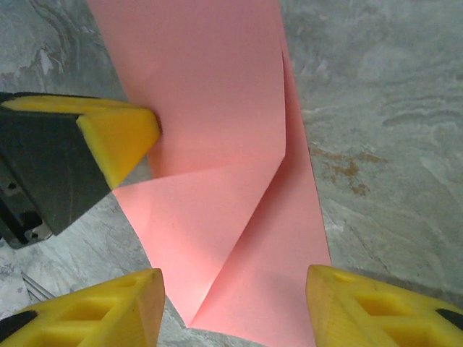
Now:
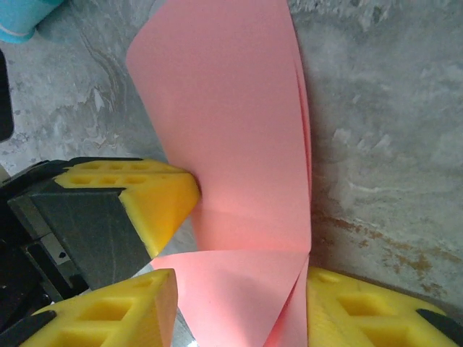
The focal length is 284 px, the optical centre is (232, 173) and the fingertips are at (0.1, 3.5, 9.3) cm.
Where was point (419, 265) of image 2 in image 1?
[350, 171]
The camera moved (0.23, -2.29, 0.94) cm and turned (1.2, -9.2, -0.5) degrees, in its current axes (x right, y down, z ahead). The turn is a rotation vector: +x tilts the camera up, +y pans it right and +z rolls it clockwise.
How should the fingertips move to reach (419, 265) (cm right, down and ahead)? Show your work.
In image 1: (350, 171)
Lens distortion: small
Without the rotation = (350, 171) rotated by (-1.2, 9.2, 0.5) degrees = (408, 178)
Shift in y = 178 − 265 = -87 px
Pixels from centre = 178 − 173 = 5 px
Depth = (focal length × move down − pixels from centre × move ahead) ÷ shift = (284 × (-2.29) − 5 × 0.94) ÷ (-87) = (-650.36 − 4.7) ÷ (-87) = -655.06 ÷ (-87) = 7.5 cm
Right of the camera = (x − centre x) × depth ÷ focal length = (419 − 232) × 7.5 ÷ 284 = 4.9 cm
Down from the camera = (y − centre y) × depth ÷ focal length = (265 − 173) × 7.5 ÷ 284 = 2.4 cm
From the fingertips = (right, down, depth) − fingertips = (4.9, 2.4, 7.5) − (0.1, 3.5, 9.3) = (4.8, -1.1, -1.8) cm
Between the fingers? maybe
